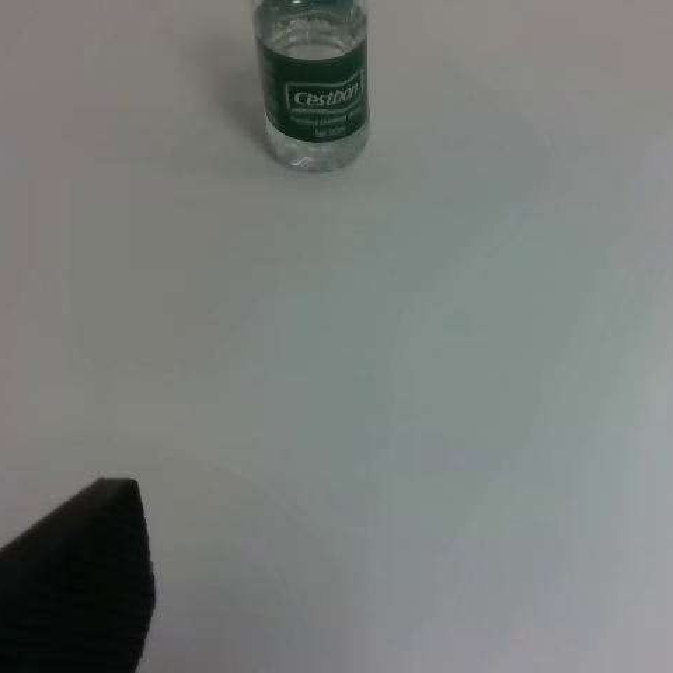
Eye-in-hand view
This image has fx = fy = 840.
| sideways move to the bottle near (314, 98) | Left by 6.5cm |
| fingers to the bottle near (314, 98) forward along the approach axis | 33.0cm |
